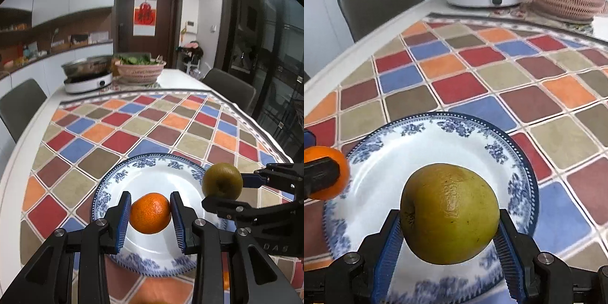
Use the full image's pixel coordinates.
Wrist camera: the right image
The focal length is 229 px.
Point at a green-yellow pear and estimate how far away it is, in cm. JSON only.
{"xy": [450, 213], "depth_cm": 9.0}
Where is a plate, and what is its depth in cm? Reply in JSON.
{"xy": [445, 128], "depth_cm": 26.6}
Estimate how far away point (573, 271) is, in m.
0.067
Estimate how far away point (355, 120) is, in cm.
31.4
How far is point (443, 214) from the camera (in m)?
0.090
